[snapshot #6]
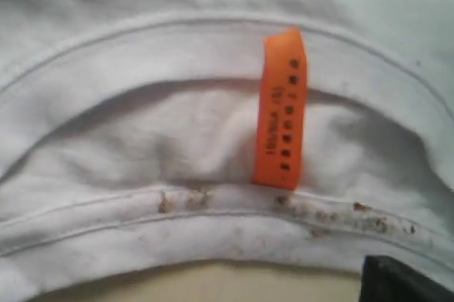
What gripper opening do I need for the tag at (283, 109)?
1.3 centimeters
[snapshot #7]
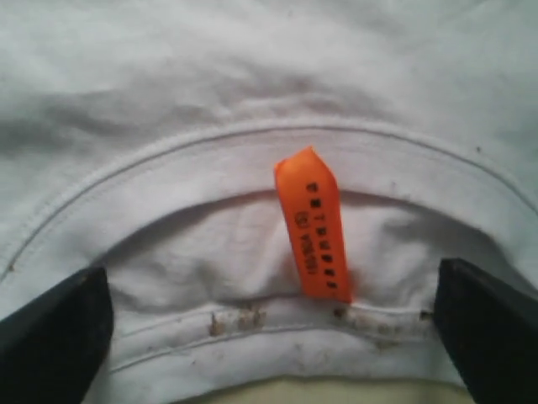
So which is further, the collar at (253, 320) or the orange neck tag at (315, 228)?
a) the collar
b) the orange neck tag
a
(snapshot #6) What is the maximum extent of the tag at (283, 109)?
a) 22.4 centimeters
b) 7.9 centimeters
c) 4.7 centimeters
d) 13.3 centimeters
c
